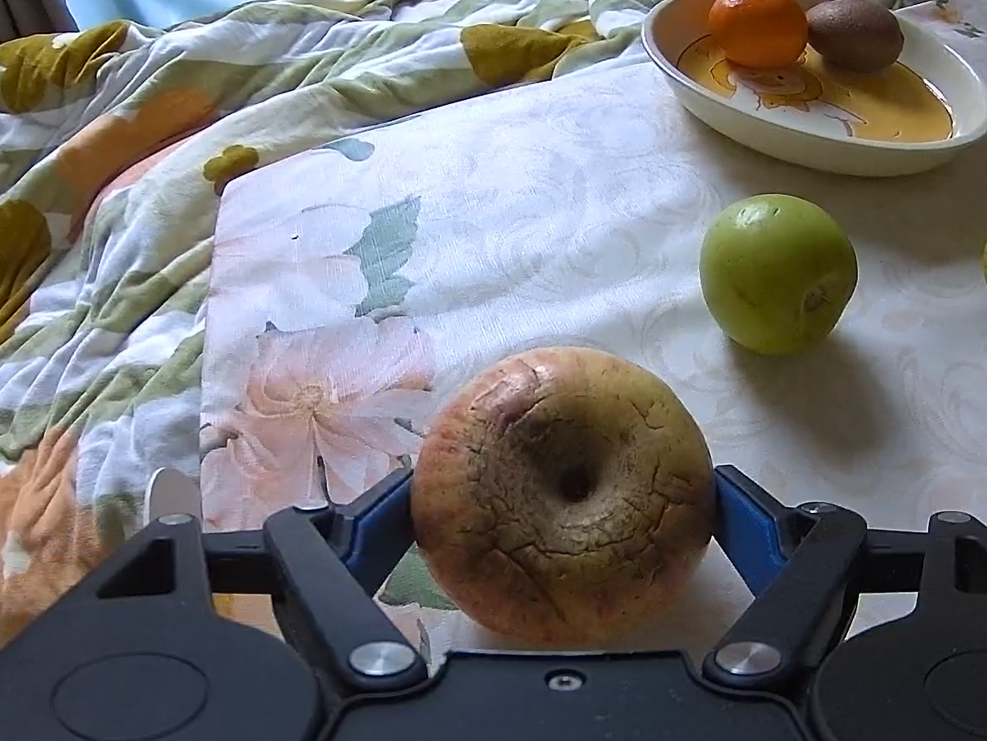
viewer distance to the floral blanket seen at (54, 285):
55.3 centimeters
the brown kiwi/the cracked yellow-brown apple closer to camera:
the cracked yellow-brown apple
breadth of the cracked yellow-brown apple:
6.2 centimeters
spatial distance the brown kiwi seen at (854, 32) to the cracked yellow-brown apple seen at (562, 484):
30.7 centimeters
